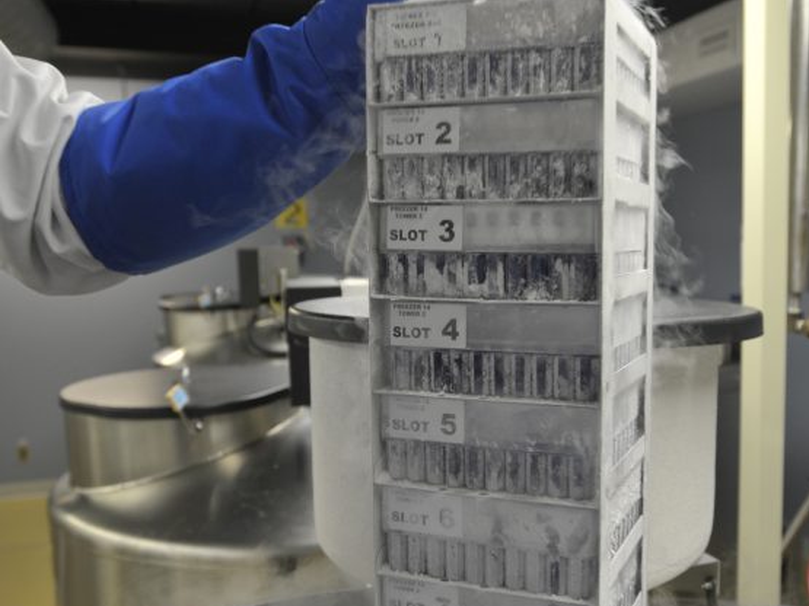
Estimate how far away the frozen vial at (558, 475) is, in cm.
46.9
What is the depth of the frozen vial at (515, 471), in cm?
48.1
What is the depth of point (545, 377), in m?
0.469
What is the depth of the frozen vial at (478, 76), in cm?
46.3
